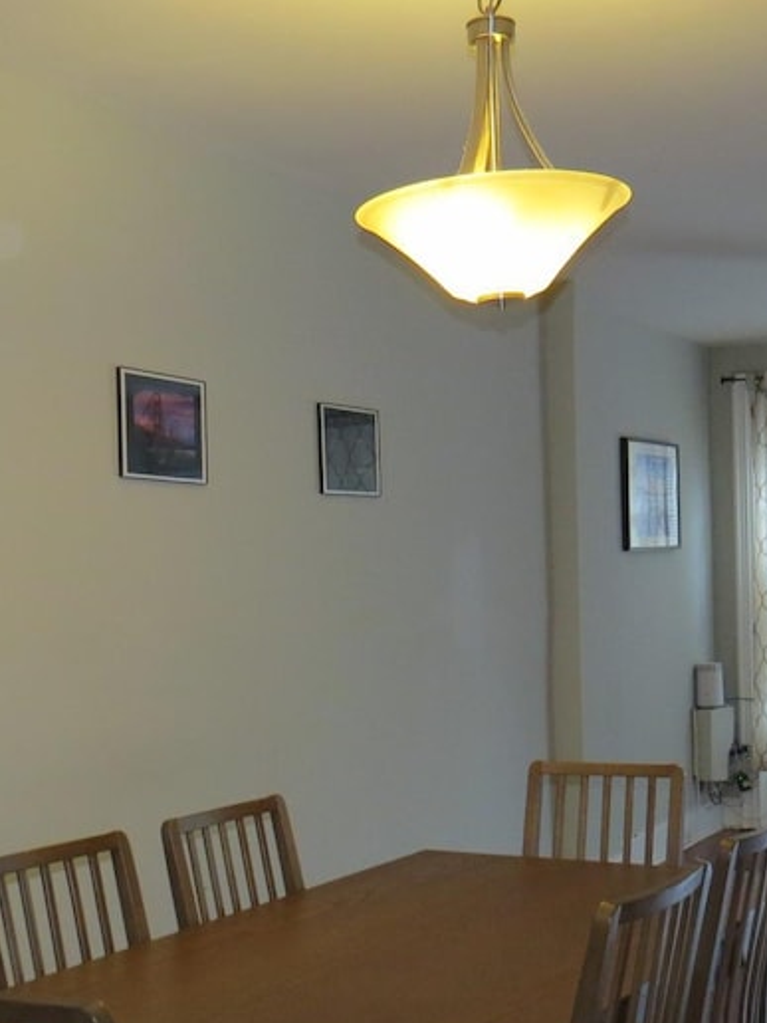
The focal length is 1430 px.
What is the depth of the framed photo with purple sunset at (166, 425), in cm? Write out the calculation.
Opposite edges: (161, 375), (161, 482)
True span ≈ 26.9 cm
Span in pixels = 482 - 375 = 107 px
Distance from the camera = focal length · true span / span in pixels = 1430 · 26.9 / 107 = 359.5 cm
